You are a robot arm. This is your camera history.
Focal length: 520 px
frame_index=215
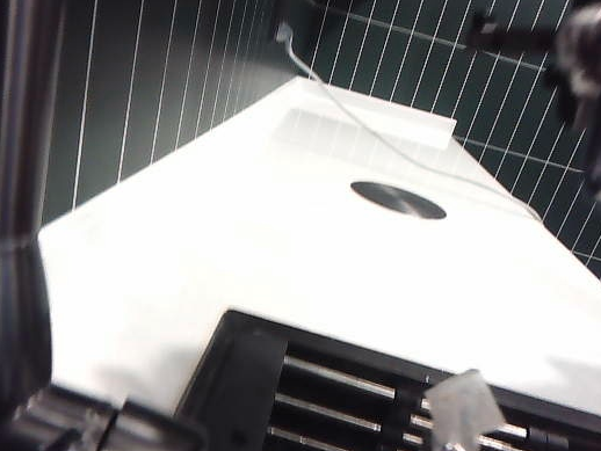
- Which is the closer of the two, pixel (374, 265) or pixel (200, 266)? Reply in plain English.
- It's pixel (200, 266).
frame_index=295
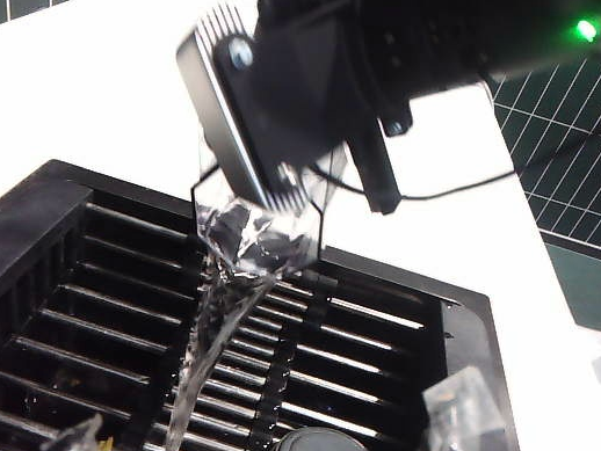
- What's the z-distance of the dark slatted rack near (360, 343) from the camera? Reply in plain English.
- Maybe 444 mm.
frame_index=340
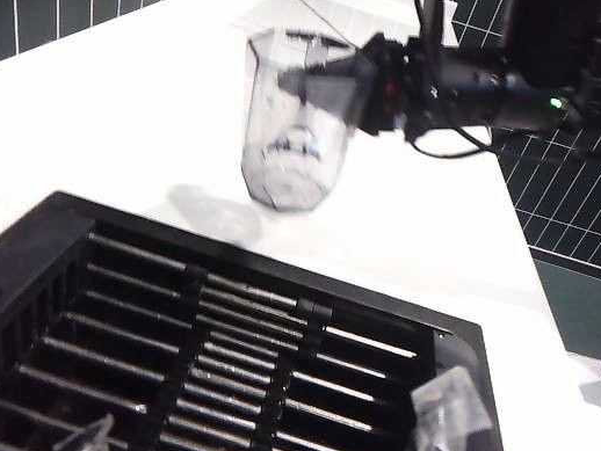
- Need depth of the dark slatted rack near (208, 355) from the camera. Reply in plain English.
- 446 mm from the camera.
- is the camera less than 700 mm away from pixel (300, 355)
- Yes
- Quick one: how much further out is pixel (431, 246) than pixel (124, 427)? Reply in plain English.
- Pixel (431, 246) sits 185 mm further back.
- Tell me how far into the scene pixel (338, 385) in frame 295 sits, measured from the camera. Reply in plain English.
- I'd say 419 mm.
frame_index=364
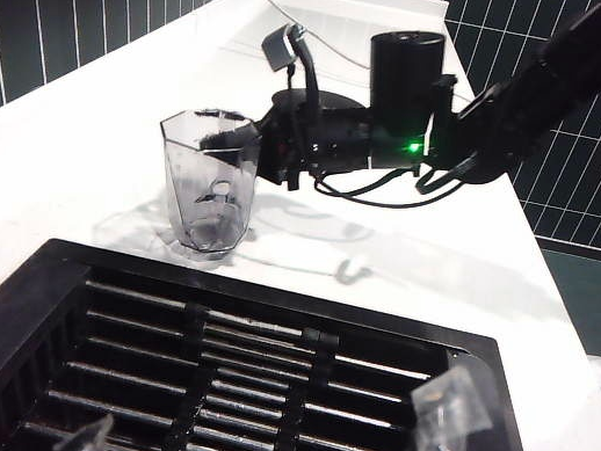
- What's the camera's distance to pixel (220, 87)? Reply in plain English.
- It's roughly 887 mm from the lens.
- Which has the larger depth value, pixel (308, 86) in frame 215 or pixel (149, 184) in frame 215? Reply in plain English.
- The more distant is pixel (308, 86) in frame 215.
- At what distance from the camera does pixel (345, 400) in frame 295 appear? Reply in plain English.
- The depth is 418 mm.
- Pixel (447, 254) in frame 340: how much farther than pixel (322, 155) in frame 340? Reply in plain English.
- Estimated 216 mm.
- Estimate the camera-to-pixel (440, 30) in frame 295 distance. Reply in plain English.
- About 217 mm.
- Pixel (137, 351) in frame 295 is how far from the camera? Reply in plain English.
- It's about 406 mm away.
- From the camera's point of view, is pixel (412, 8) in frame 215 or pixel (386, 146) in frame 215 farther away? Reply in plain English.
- Pixel (412, 8) in frame 215 is the more distant one.
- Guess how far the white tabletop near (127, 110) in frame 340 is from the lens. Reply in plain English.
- Roughly 649 mm from the viewpoint.
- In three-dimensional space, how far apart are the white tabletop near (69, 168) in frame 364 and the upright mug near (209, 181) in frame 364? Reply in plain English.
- ~241 mm
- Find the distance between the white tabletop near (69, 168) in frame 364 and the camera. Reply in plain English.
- It's about 581 mm away.
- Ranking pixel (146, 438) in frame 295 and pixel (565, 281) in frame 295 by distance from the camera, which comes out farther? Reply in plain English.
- Pixel (565, 281) in frame 295 is more distant.
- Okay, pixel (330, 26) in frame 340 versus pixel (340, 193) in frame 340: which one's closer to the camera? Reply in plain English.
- That would be pixel (340, 193) in frame 340.
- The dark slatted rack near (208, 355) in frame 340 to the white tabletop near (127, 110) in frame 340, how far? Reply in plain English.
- That's roughly 349 mm.
